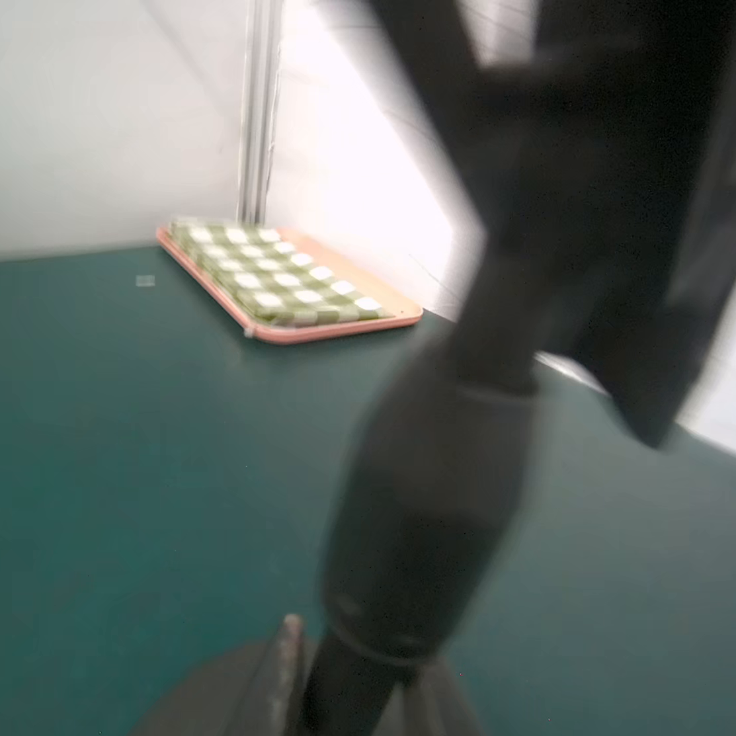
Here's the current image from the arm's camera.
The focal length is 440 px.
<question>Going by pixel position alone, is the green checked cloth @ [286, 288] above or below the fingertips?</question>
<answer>above</answer>
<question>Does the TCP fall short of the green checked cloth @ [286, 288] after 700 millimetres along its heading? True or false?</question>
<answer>false</answer>
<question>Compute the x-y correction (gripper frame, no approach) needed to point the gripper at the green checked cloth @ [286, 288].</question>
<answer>left: 6.5 centimetres and down: 4.2 centimetres</answer>
